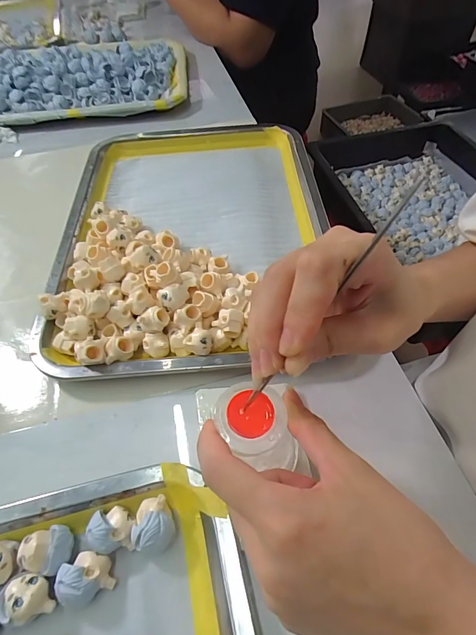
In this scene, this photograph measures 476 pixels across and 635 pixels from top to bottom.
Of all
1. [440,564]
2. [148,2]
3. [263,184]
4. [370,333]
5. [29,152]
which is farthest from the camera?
[148,2]

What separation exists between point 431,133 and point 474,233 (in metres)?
0.56

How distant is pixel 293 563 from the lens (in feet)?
0.46

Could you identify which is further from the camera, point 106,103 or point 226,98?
point 226,98

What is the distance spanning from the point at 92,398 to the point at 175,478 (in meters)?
0.10

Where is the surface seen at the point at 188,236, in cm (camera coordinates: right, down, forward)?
(-5.2, -8.6, 37.8)

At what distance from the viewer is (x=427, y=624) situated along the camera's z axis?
13.1 centimetres

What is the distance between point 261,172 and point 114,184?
7.28 inches

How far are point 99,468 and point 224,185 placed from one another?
0.32 m

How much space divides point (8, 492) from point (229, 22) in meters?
0.82

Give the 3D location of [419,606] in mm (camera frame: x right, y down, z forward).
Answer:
(67, 107, 132)

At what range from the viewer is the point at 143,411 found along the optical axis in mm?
270

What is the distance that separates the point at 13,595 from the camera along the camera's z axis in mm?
186

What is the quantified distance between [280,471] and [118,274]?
20.3 centimetres

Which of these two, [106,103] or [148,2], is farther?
[148,2]

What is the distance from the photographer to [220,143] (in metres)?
0.47

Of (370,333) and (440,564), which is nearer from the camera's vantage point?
(440,564)

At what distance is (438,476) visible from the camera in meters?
0.23

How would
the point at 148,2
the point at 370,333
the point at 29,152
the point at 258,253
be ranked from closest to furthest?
the point at 370,333
the point at 258,253
the point at 29,152
the point at 148,2

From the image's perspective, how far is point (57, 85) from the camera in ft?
1.88

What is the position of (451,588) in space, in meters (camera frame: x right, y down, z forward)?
(0.079, 0.100, 0.132)

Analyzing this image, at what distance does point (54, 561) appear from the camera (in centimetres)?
20.0

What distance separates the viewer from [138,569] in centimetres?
20.9
